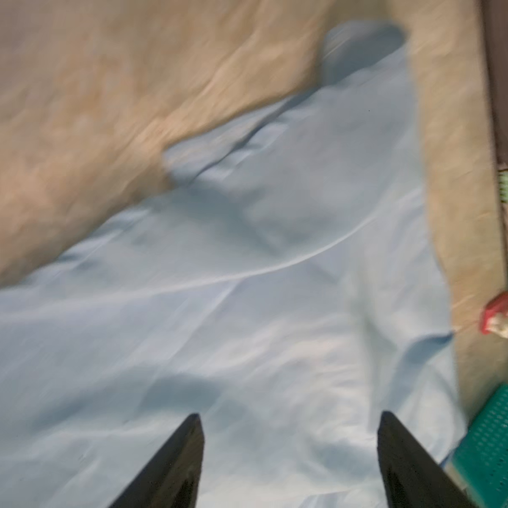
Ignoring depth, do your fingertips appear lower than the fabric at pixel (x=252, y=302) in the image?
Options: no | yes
yes
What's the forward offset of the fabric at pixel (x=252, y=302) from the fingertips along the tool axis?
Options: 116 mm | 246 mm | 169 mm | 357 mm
116 mm
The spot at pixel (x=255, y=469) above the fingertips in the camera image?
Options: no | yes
no
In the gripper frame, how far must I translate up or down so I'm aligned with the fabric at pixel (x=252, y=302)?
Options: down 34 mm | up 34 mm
down 34 mm
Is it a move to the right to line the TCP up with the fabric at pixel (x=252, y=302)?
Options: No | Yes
No
